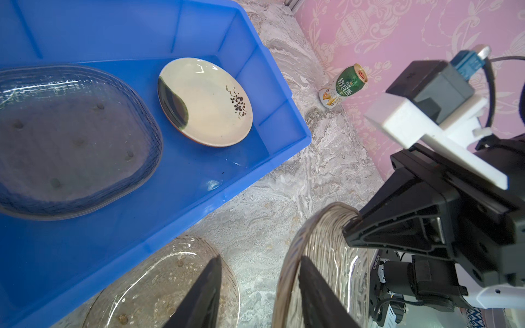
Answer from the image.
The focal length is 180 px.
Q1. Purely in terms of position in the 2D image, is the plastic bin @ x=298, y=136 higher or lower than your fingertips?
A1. Higher.

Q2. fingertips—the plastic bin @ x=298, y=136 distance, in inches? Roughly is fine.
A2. Approximately 9 in.

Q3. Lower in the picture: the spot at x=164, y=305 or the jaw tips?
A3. The spot at x=164, y=305.

